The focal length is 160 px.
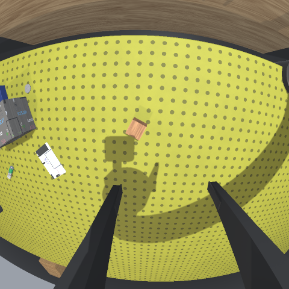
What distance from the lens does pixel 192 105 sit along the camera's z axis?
0.281 m

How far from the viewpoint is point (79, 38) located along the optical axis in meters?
0.887

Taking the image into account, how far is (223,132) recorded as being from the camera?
0.293 m

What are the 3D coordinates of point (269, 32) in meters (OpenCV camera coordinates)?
(0.673, -0.612, 0.491)

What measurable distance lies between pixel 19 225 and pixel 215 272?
2.947 feet

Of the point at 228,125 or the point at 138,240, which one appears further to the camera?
the point at 138,240

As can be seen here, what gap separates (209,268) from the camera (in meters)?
0.473

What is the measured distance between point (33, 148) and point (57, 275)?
1705 millimetres

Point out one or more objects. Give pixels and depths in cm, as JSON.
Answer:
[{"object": "card", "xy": [50, 160], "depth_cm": 33.6}, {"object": "coin", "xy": [28, 88], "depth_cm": 28.0}, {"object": "box", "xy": [8, 122], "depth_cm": 22.9}, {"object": "cube", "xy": [136, 128], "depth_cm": 27.3}, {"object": "battery", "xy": [10, 172], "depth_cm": 34.8}]

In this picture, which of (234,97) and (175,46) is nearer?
(175,46)

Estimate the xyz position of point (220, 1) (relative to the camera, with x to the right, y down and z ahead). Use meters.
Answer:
(0.312, -0.599, 0.401)

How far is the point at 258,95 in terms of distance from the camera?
26.2 cm

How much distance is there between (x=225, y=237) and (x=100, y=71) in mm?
578

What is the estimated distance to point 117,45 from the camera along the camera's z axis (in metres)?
0.251

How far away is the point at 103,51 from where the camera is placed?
0.256 m

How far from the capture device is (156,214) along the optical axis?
1.211 ft

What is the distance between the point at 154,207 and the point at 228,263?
1.624ft
